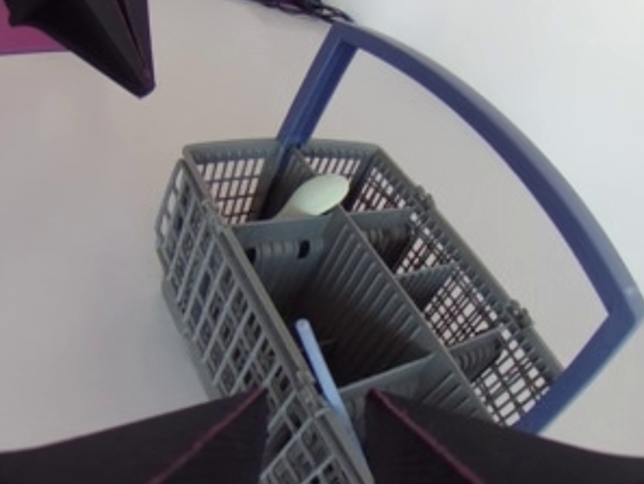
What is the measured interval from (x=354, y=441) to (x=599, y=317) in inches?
19.16

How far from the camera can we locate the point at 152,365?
11.56 inches

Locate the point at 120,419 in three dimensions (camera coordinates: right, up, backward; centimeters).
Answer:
(-11.8, -10.3, -25.8)

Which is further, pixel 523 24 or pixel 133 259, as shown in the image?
pixel 523 24

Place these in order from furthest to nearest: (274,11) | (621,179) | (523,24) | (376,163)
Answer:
(274,11)
(523,24)
(621,179)
(376,163)

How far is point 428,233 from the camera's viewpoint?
0.320 metres

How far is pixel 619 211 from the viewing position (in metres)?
0.617

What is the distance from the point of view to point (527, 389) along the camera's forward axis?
0.265 metres

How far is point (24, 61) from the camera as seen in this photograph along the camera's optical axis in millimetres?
490

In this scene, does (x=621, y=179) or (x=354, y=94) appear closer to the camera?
(x=621, y=179)

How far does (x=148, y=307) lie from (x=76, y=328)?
54mm

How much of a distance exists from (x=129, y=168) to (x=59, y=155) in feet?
0.223

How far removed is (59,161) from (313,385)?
0.334 metres

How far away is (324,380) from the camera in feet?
0.612

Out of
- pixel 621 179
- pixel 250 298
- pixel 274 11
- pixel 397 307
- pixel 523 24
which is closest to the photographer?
pixel 250 298

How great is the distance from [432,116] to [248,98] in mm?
330

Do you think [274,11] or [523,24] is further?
[274,11]

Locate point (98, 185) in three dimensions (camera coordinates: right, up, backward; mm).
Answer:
(-190, 50, -389)

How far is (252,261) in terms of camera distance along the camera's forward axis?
10.65 inches

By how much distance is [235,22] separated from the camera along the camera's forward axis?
78.5cm

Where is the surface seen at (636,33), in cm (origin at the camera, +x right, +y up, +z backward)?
(44.0, 30.1, -54.9)

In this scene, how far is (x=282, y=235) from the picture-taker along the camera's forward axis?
0.272 m

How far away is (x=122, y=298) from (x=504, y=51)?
0.697 meters
